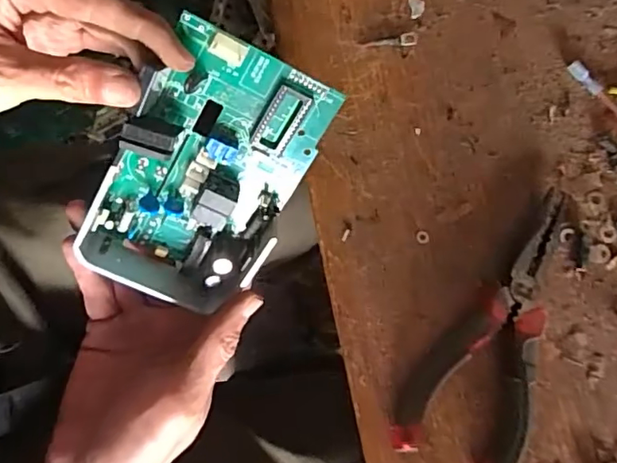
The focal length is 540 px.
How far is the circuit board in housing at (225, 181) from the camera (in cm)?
27.2
